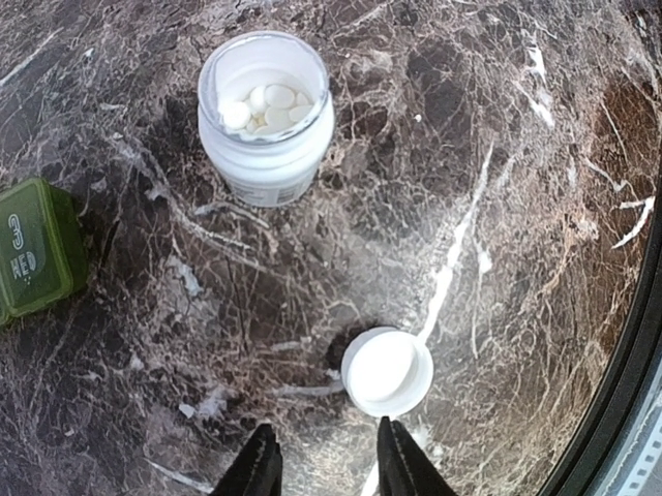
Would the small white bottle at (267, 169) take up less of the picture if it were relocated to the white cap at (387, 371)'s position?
yes
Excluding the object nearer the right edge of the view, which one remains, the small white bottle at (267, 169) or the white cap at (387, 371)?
the small white bottle
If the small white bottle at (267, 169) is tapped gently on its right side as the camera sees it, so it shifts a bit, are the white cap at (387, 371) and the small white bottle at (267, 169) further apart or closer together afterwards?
further apart
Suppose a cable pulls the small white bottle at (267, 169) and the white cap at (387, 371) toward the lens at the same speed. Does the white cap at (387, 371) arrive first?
no
